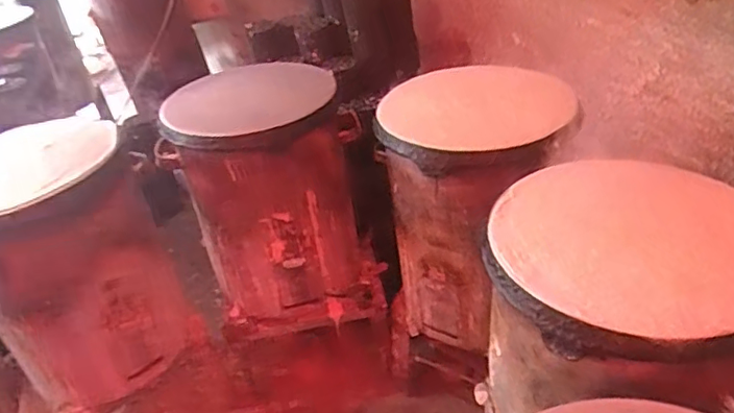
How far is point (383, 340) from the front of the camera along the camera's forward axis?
5.359ft

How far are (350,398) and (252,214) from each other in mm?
591

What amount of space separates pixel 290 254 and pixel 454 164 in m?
0.45

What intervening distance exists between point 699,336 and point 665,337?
0.115 feet

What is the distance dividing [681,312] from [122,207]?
946 mm

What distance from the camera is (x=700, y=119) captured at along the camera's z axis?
1.46 meters

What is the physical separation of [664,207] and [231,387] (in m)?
1.21

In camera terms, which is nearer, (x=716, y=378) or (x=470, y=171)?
(x=716, y=378)

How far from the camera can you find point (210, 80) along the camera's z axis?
141.2cm

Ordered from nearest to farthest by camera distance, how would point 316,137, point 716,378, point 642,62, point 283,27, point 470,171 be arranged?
point 716,378 < point 470,171 < point 316,137 < point 642,62 < point 283,27

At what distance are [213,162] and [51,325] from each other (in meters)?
0.46

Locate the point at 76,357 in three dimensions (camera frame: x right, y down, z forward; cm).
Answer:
(-60.0, 31.1, 124.9)

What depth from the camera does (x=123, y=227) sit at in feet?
3.80

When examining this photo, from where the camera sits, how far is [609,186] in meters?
0.93

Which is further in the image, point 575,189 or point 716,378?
point 575,189

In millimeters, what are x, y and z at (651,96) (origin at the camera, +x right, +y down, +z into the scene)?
(712, -276, 1515)

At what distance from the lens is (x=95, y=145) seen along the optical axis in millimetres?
1117

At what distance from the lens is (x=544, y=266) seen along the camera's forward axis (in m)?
0.78

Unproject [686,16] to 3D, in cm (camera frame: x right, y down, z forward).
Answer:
(73.6, -43.8, 139.2)

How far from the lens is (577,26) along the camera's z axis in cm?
161.2

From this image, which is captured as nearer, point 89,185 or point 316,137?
point 89,185

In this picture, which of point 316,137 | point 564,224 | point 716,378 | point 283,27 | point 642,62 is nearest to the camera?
point 716,378

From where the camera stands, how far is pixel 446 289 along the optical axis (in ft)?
4.04
